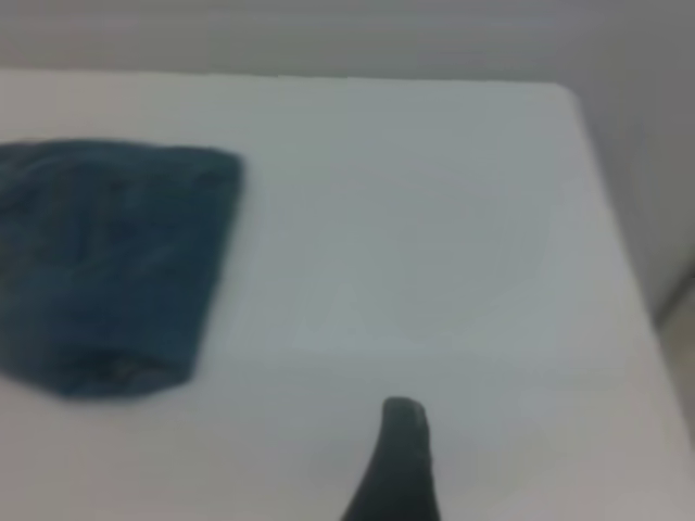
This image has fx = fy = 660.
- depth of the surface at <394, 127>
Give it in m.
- 0.690 m.
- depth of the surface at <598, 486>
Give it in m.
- 0.440 m.
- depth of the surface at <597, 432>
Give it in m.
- 0.465 m.
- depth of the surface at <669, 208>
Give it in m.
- 0.921 m.
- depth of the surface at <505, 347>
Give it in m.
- 0.509 m.
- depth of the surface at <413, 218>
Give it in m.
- 0.598 m.
